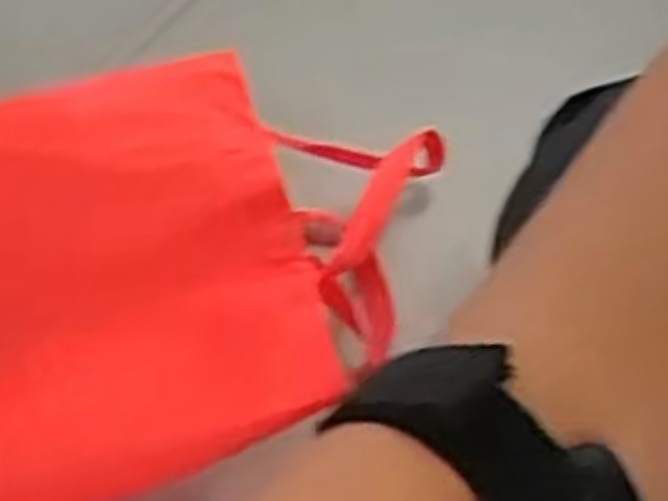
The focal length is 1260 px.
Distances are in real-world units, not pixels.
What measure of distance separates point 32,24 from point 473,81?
49.3 centimetres

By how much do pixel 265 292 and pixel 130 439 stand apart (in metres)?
0.132

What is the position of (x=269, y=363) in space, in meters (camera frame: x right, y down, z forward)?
(-0.041, 0.071, 0.795)

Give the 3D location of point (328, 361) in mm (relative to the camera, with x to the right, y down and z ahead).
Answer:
(-4, 70, 798)

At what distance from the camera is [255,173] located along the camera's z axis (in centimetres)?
85.8

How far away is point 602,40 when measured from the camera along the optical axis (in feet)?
4.100

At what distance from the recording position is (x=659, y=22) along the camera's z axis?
1263 millimetres

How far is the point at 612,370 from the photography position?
257 millimetres

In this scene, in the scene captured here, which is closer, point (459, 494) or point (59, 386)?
point (459, 494)

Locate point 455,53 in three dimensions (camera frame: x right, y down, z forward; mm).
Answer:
(111, -182, 1188)

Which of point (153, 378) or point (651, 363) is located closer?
point (651, 363)

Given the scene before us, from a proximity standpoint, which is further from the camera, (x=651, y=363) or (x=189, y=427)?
(x=189, y=427)

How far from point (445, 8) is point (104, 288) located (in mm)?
492

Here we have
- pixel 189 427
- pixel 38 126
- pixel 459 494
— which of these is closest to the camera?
pixel 459 494

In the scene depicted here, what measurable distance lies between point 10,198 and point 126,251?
8.7 cm

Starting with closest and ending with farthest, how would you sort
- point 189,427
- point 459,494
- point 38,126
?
point 459,494 → point 189,427 → point 38,126

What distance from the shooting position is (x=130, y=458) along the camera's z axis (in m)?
0.778

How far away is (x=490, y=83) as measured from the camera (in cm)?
120.5

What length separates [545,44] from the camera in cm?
121.8

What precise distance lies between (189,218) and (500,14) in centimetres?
47.4

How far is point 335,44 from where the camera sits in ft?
3.744

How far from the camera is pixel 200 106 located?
0.891 m

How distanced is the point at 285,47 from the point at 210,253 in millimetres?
334
